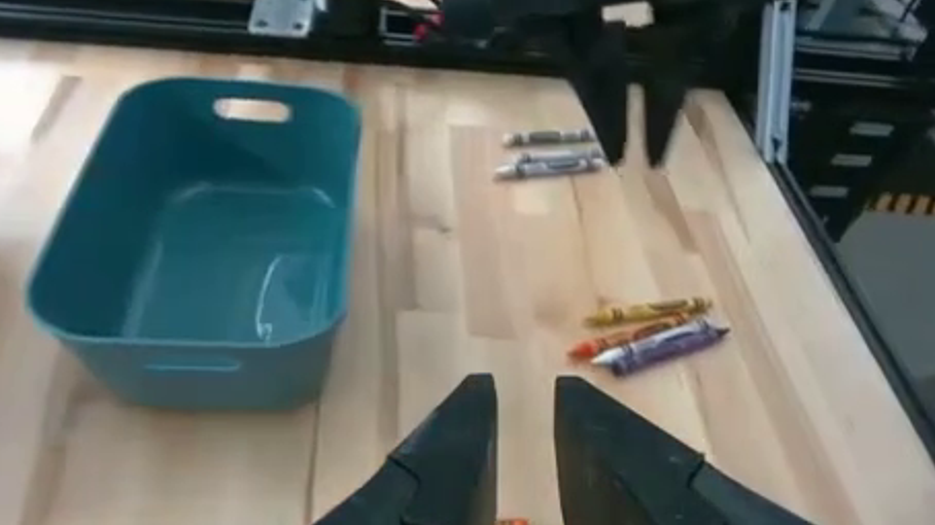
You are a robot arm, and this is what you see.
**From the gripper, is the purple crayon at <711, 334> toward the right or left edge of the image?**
right

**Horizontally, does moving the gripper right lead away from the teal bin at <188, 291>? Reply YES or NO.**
YES.

